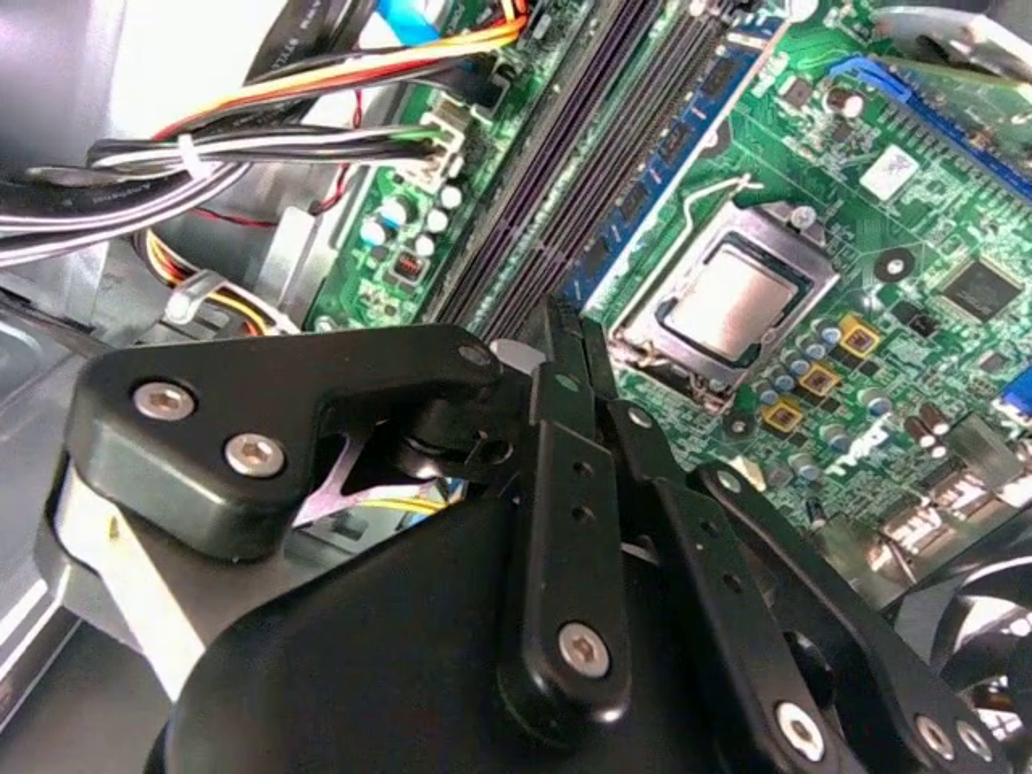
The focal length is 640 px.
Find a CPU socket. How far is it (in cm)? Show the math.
Location: (721, 302)
Edges: (656, 374), (804, 208)
Size in pixels = sqrt((804 - 656)**2 + (374 - 208)**2) = 222 px
Actual size ~ 7.1 cm
Distance = focal length * actual size / size in pixels = 640 * 7.1 / 222 = 20.5 cm
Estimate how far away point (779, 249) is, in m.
0.196
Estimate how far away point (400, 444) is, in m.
0.112
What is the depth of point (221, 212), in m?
0.220
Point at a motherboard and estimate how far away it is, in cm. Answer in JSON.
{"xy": [782, 202], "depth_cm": 19.1}
